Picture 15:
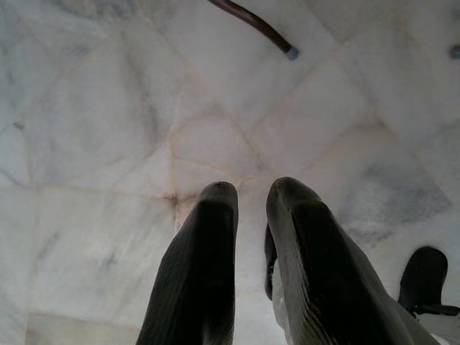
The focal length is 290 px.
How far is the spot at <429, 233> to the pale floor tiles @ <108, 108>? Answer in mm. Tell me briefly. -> Around 792 mm, point to point.
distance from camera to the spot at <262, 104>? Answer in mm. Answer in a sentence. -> I'd say 673 mm.
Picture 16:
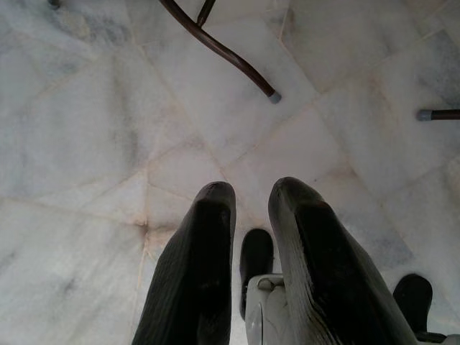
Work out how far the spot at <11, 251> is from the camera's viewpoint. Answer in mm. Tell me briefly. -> Roughly 693 mm.
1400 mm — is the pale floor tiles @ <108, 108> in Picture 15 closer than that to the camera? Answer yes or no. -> Yes.
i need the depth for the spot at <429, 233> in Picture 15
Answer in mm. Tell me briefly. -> About 615 mm from the camera.
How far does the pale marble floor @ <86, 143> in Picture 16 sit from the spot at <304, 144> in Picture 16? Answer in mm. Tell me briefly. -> Looks like 529 mm.
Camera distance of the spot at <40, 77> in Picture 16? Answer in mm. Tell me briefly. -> Close to 759 mm.
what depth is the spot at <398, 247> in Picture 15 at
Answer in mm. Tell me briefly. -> 622 mm from the camera.
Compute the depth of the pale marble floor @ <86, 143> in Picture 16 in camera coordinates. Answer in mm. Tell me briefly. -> Roughly 719 mm.
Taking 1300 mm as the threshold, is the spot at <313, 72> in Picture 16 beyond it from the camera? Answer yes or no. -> No.
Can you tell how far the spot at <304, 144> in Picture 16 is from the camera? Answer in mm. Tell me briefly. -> 688 mm.
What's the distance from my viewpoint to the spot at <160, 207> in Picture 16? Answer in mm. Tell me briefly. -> 684 mm or so.
